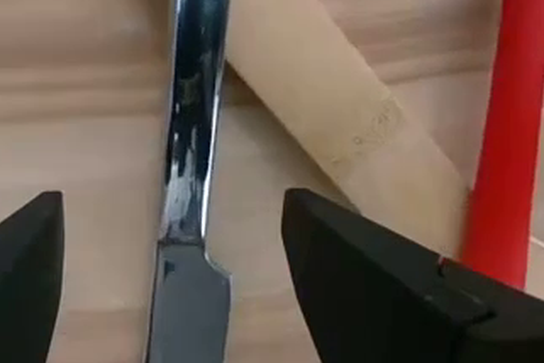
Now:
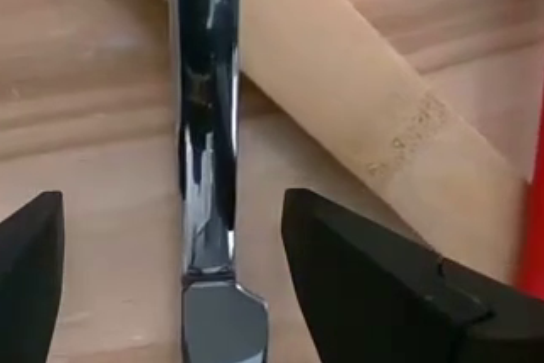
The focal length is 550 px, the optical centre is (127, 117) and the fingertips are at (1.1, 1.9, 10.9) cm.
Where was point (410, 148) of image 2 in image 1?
[369, 146]
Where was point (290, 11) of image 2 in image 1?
[276, 14]
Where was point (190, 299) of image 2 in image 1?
[162, 267]
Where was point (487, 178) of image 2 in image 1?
[435, 182]
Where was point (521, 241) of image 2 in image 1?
[463, 242]
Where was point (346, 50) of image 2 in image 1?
[321, 55]
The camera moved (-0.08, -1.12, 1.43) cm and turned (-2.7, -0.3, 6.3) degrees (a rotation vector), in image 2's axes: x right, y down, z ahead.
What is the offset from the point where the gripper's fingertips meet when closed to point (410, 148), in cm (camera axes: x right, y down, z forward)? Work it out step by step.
Same point in image 1: (369, 146)
Lens distortion: small
Corrected for the turn = (369, 146) rotated by (2.7, 0.3, -6.3) degrees = (373, 93)
Parallax in y = 93 - 148 = -55 px
Pixels from centre = 93 - 117 = -24 px
Depth = (focal length * move down - pixels from centre * move ahead) / parallax = (550 * (-1.12) - (-24) * 1.43) / (-55) = (-616 - (-34.32)) / (-55) = -581.68 / (-55) = 10.6 cm
Right of the camera = (x - centre x) * depth / focal length = (410 - 127) * 10.6 / 550 = 5.5 cm
Down from the camera = (y - centre y) * depth / focal length = (148 - 117) * 10.6 / 550 = 0.6 cm
From the fingertips = (right, down, depth) - fingertips = (5.5, 0.6, 10.6) - (1.1, 1.9, 10.9) = (4.4, -1.3, -0.3) cm
Between the fingers? maybe
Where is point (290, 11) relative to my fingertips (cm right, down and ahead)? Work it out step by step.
Same point in image 1: (276, 14)
Lens distortion: small
Corrected for the turn = (276, 14) rotated by (2.7, 0.3, -6.3) degrees = (267, -29)
Parallax in y = -29 - 11 = -40 px
Pixels from centre = -29 - 117 = -146 px
Depth = (focal length * move down - pixels from centre * move ahead) / parallax = (550 * (-1.12) - (-146) * 1.43) / (-40) = (-616 - (-208.78)) / (-40) = -407.22 / (-40) = 10.2 cm
Right of the camera = (x - centre x) * depth / focal length = (290 - 127) * 10.2 / 550 = 3.0 cm
Down from the camera = (y - centre y) * depth / focal length = (11 - 117) * 10.2 / 550 = -2.0 cm
From the fingertips = (right, down, depth) - fingertips = (3.0, -2.0, 10.2) - (1.1, 1.9, 10.9) = (1.9, -3.9, -0.7) cm
Between the fingers? no
